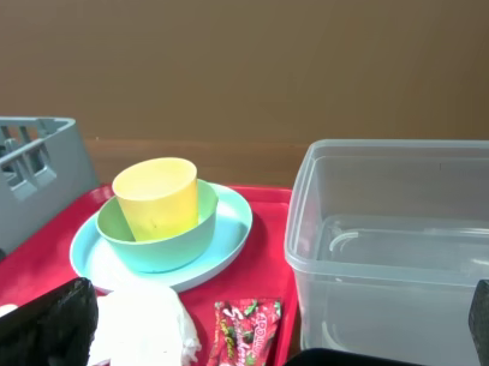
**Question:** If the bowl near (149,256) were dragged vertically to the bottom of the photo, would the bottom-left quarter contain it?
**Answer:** yes

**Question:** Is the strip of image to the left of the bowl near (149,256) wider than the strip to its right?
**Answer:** no

